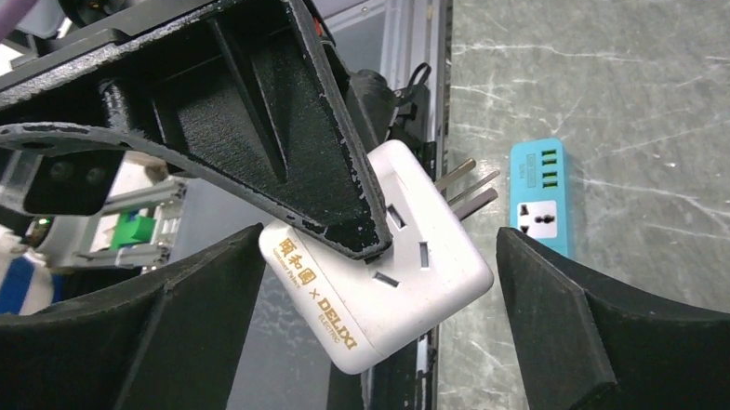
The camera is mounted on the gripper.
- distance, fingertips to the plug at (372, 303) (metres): 0.03
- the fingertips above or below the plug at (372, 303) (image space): above
